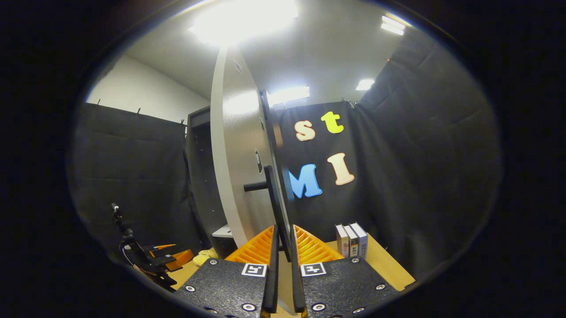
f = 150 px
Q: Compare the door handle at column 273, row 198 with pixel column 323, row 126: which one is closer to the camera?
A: Should be the door handle at column 273, row 198.
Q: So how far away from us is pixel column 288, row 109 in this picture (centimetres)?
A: 145.6 cm from the camera.
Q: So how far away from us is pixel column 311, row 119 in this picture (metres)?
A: It's about 1.394 m away.
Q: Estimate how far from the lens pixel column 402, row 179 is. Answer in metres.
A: 0.696 m.
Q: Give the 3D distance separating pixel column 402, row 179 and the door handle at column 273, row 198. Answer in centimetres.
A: Around 98.7 cm.
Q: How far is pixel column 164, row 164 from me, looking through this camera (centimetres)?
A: I'd say 90.3 cm.
